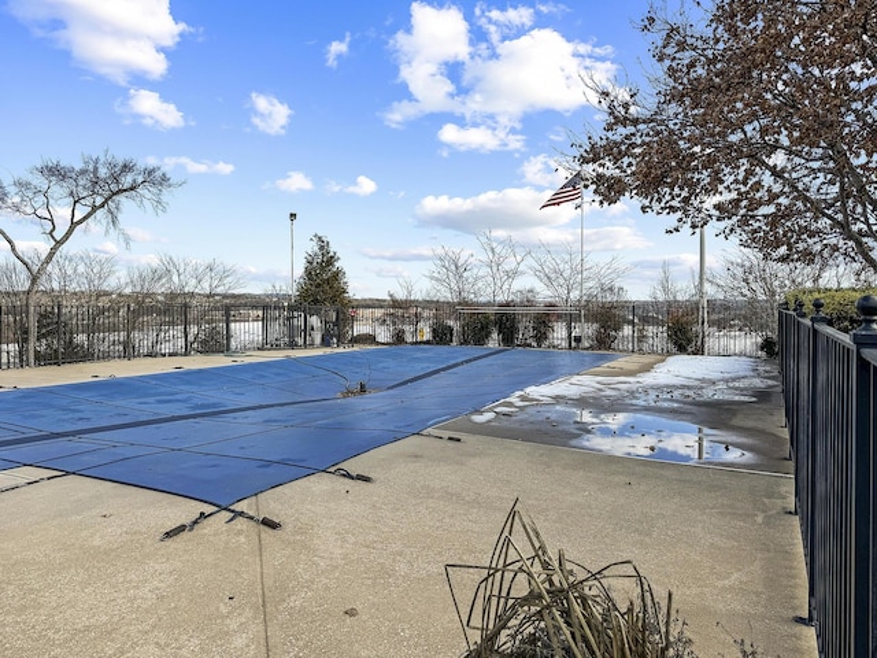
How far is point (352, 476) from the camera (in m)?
4.475
